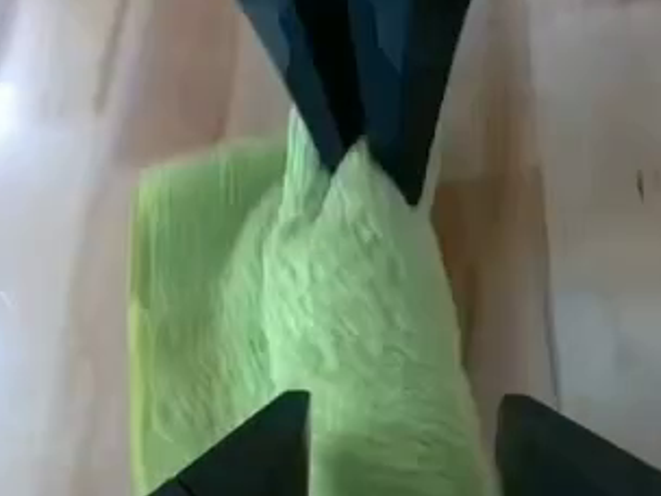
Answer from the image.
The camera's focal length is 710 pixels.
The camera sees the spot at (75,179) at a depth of 21.8 centimetres.
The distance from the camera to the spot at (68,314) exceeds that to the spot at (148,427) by 3.0 centimetres.
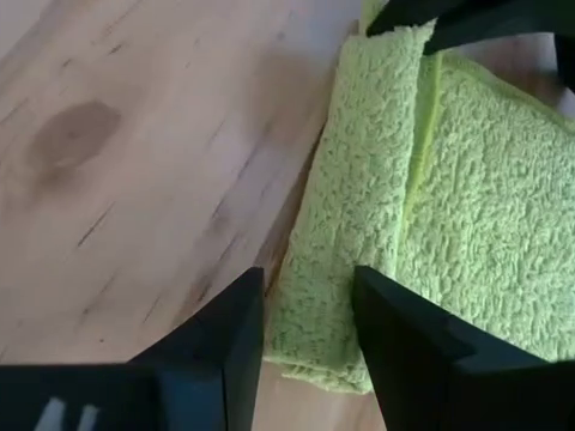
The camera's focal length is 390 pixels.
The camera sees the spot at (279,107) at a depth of 14.3 centimetres.
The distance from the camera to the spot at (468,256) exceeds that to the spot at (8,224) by 4.2 centimetres.
